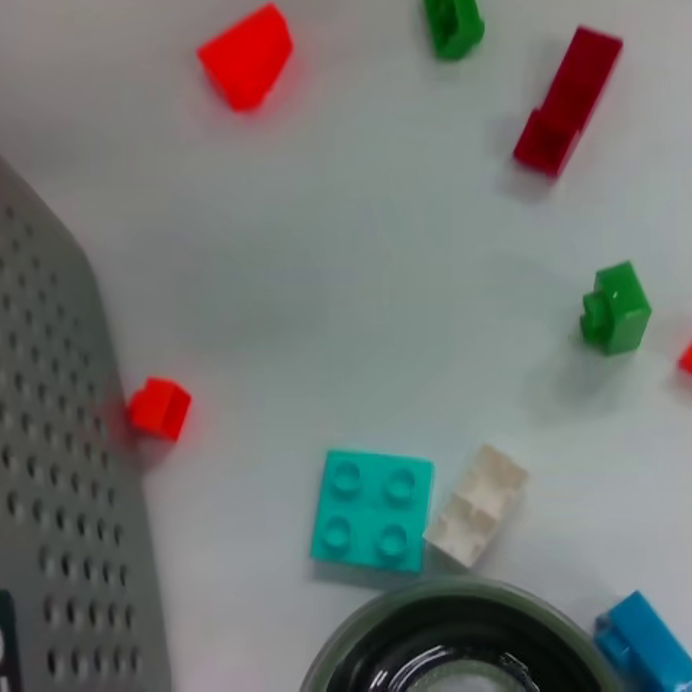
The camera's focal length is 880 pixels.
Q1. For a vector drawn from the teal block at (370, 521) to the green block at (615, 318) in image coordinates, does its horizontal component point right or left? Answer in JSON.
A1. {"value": "right"}

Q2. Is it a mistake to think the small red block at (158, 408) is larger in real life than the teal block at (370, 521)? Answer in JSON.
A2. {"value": "yes"}

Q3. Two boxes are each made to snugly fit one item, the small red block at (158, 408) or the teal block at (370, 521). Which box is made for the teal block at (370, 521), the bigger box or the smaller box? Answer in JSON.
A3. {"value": "the bigger box"}

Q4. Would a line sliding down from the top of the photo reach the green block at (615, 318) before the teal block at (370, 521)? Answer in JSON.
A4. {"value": "yes"}

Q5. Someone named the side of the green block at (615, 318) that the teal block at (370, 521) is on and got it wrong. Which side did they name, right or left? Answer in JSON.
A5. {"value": "right"}

